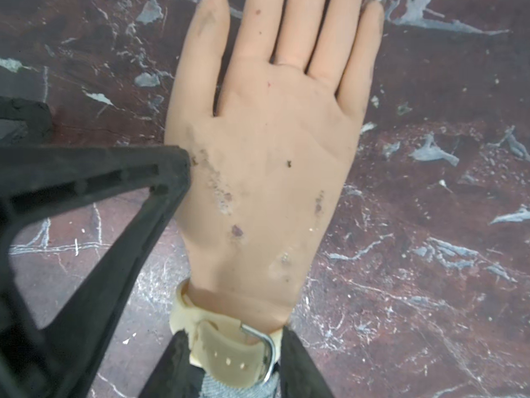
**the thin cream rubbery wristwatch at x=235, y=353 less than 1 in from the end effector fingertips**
yes

